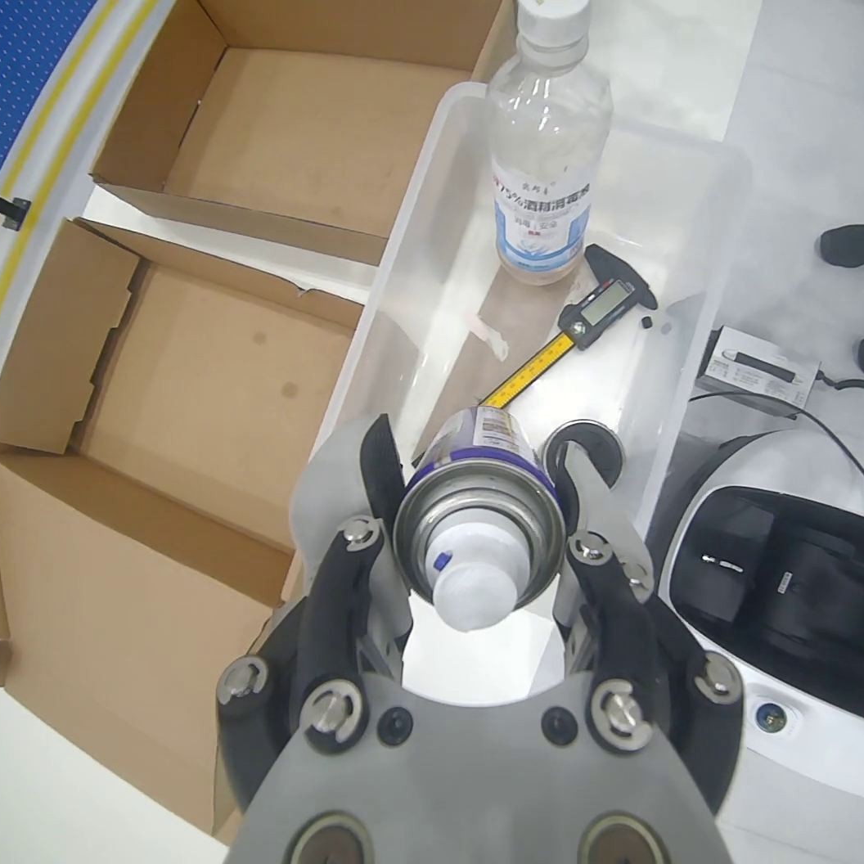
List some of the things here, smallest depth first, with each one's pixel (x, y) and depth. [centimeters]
clear plastic bottle: [551, 111], 17.9 cm
clear plastic bin: [668, 203], 27.8 cm
brown cardboard box: [299, 123], 35.7 cm

